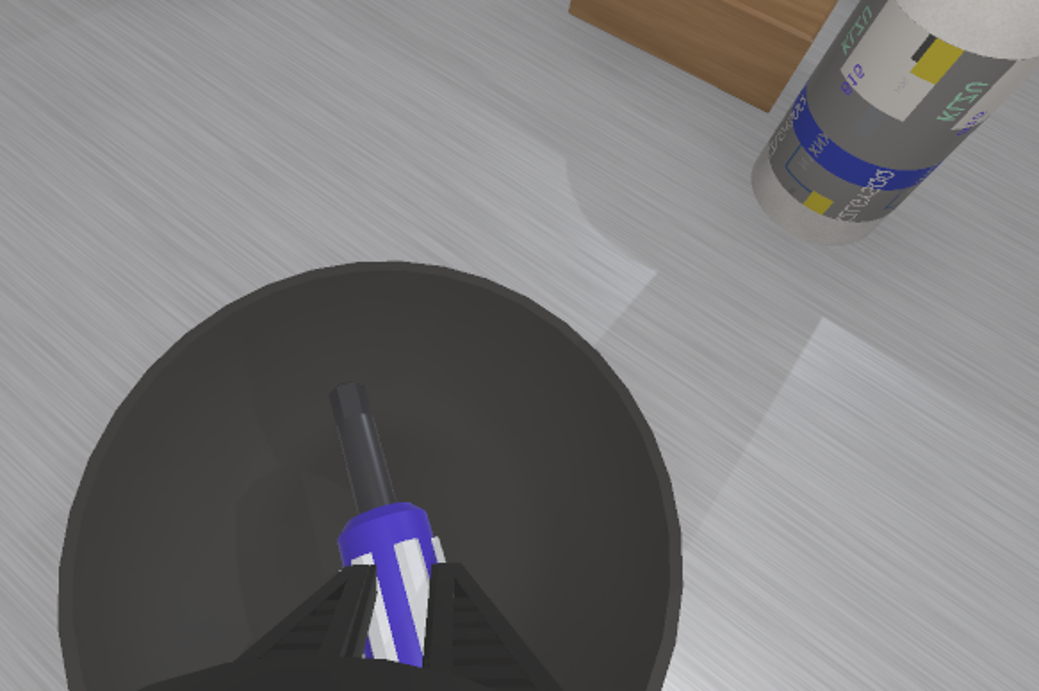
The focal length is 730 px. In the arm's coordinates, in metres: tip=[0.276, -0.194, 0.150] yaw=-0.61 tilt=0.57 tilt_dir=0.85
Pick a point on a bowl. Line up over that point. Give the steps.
Bowl: pixel (462, 438)
Where the gripper would land: (405, 609)
Offset right in the image ≈ 0.015 m
Offset up in the image ≈ 0.047 m
Image right, in the arm's axes = (cos(yaw), sin(yaw)) = (cos(-0.61), sin(-0.61)) = (0.820, -0.573)
Image up, in the arm's axes = (-sin(yaw), cos(yaw)) = (0.573, 0.820)
Move = offset right · image right + offset up · image up = 0.015 · (0.820, -0.573) + 0.047 · (0.573, 0.820) = (0.039, 0.030) m
Target = tip + move = (0.276, -0.194) + (0.039, 0.030) = (0.315, -0.164) m
Distance to move = √(0.039² + 0.030²) = 0.049 m
Already lined up (within 0.02 m)? 0.049 ≥ 0.02, so no
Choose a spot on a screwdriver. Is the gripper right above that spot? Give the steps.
Screwdriver: pixel (384, 535)
Where the gripper would land: (405, 609)
Offset right in the image ≈ -0.006 m
Offset up in the image ≈ 0.015 m
Image right, in the arm's axes = (cos(yaw), sin(yaw)) = (cos(-0.61), sin(-0.61)) = (0.820, -0.573)
Image up, in the arm's axes = (-sin(yaw), cos(yaw)) = (0.573, 0.820)
Move = offset right · image right + offset up · image up = -0.006 · (0.820, -0.573) + 0.015 · (0.573, 0.820) = (0.004, 0.016) m
Target = tip + move = (0.276, -0.194) + (0.004, 0.016) = (0.280, -0.178) m
Distance to move = √(0.004² + 0.016²) = 0.016 m
Lined up (within 0.02 m)? 0.016 < 0.02, so yes
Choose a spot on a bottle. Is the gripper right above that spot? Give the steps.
Bottle: pixel (913, 61)
Where the gripper would land: (405, 609)
Offset right in the image ≈ 0.129 m
Offset up in the image ≈ 0.126 m
Image right, in the arm's axes = (cos(yaw), sin(yaw)) = (cos(-0.61), sin(-0.61)) = (0.820, -0.573)
Image up, in the arm's axes = (-sin(yaw), cos(yaw)) = (0.573, 0.820)
Move = offset right · image right + offset up · image up = 0.129 · (0.820, -0.573) + 0.126 · (0.573, 0.820) = (0.178, 0.029) m
Target = tip + move = (0.276, -0.194) + (0.178, 0.029) = (0.454, -0.165) m
Distance to move = √(0.178² + 0.029²) = 0.180 m
Lined up (within 0.02 m)? 0.180 ≥ 0.02, so no
